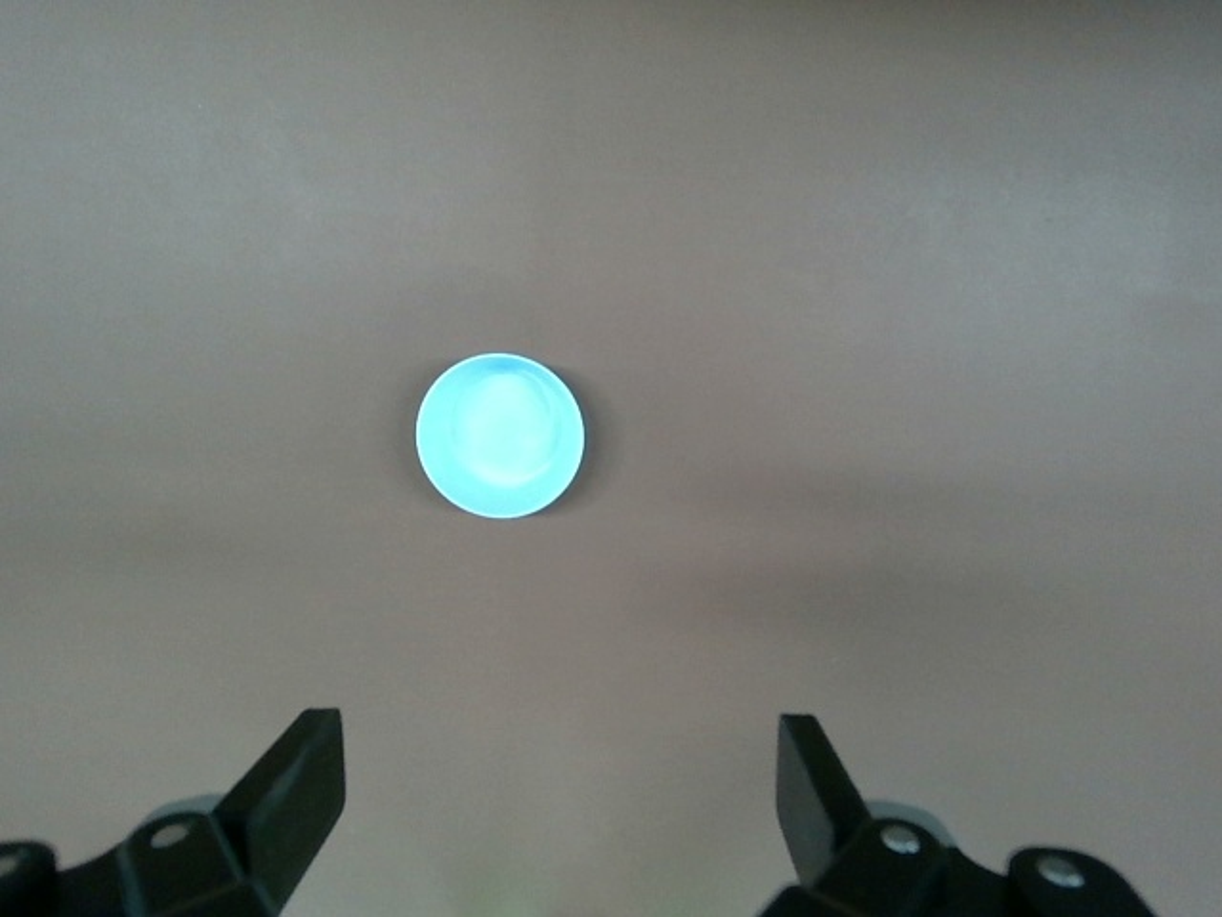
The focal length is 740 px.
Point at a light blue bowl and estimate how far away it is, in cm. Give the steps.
Pixel: (501, 432)
Endpoints: (415, 436), (585, 436)
Size in pixels = 585 - 415 = 170 px
True size: about 12.4 cm
Depth = focal length * true size / size in pixels = 740 * 12.4 / 170 = 54.0 cm
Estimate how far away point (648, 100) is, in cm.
53.2
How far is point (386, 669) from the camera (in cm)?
60.5
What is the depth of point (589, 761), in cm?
62.4
